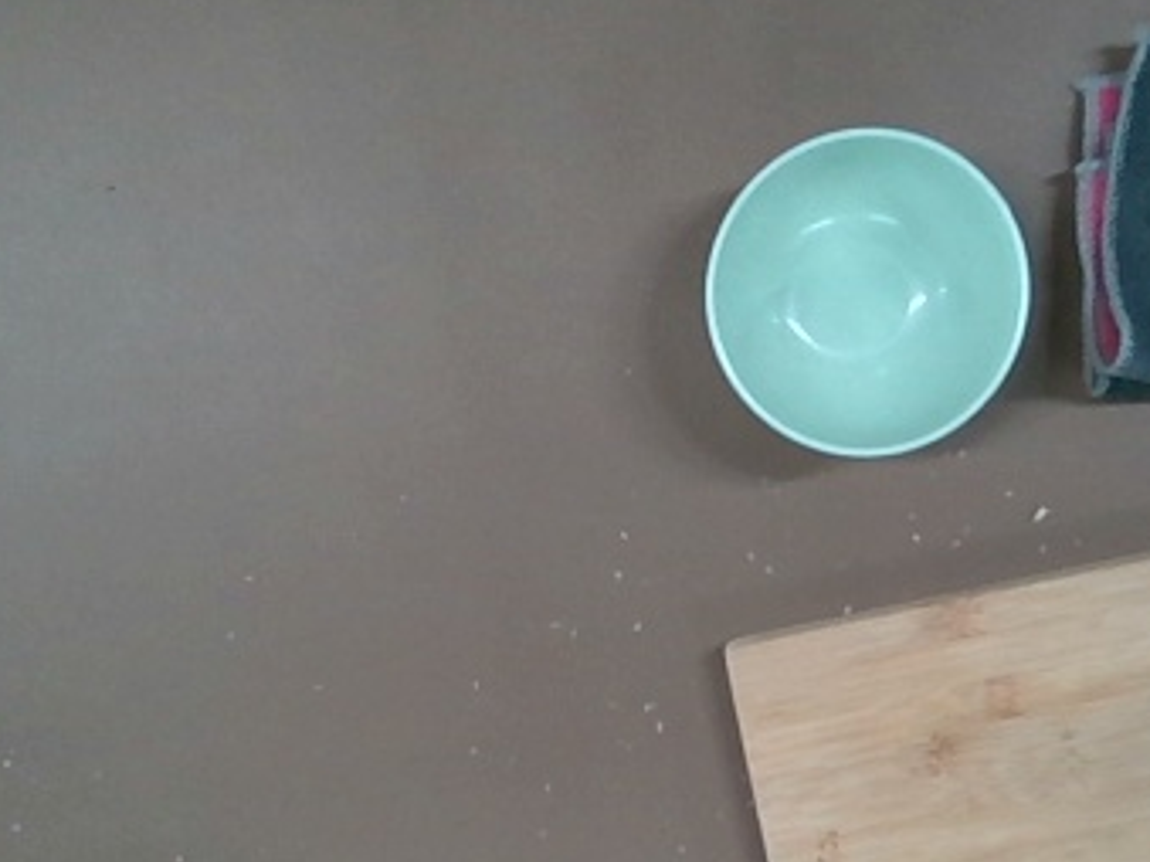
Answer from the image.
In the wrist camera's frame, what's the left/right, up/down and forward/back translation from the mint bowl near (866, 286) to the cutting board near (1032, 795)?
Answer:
right: 7.5 cm, down: 20.8 cm, forward: 3.1 cm
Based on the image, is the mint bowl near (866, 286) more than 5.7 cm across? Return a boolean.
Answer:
true
